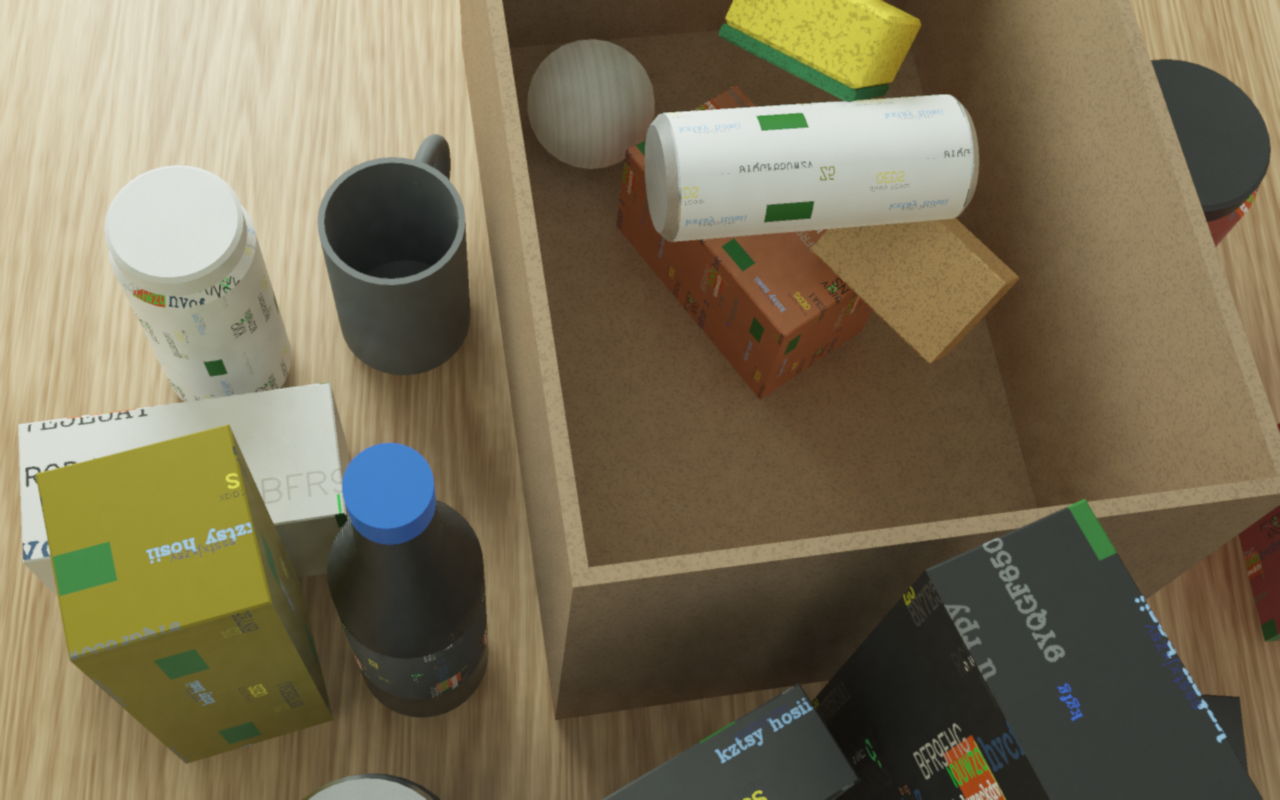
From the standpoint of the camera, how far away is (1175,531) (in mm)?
562

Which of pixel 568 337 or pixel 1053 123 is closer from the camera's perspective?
pixel 1053 123

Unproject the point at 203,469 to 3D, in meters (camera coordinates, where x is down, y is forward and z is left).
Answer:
(0.024, 0.530, 0.153)

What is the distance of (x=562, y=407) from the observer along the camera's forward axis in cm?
52.7

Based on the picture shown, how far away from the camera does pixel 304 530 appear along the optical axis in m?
0.661

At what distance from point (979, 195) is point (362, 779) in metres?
0.430

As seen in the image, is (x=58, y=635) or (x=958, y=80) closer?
(x=58, y=635)

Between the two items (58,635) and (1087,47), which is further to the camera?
(58,635)

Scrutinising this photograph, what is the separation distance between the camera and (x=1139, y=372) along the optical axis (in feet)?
2.080

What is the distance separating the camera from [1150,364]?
624mm

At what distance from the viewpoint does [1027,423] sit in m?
0.761

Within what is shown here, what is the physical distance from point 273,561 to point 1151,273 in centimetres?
36.6

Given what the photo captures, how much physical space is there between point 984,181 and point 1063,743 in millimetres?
424

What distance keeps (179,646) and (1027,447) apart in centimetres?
43.3

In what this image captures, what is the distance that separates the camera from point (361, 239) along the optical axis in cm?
75.0

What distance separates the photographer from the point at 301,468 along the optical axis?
2.159 feet

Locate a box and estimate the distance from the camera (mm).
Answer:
(919,278), 678 mm

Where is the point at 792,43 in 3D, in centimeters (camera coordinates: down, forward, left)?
(-15.0, 63.6, -6.4)
